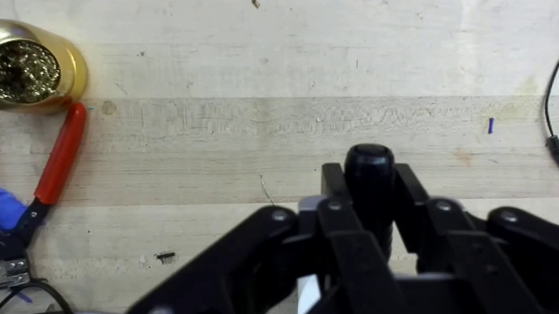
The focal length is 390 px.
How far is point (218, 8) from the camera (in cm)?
32.8
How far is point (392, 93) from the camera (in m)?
0.34
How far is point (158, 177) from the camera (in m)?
0.34
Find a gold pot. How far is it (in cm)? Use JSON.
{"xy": [20, 65], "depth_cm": 27.0}
